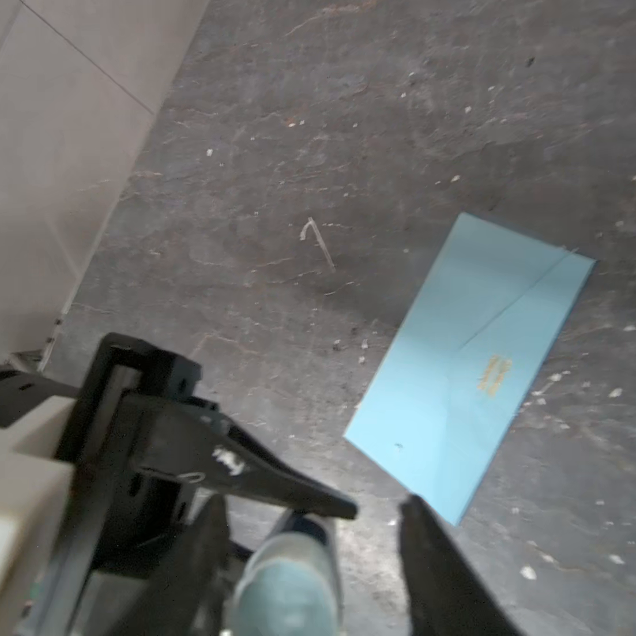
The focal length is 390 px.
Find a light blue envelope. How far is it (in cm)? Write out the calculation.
Location: (499, 291)
Endpoints: (400, 481), (527, 237)
Span in pixels = √((527 − 400)² + (481 − 237)²) = 275 px
True span ≈ 22.0 cm
Distance from the camera = focal length × true span / span in pixels = 390 × 22.0 / 275 = 31.2 cm
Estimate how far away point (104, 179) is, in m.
0.663
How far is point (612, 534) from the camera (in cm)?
25.9
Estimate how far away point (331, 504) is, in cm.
13.5
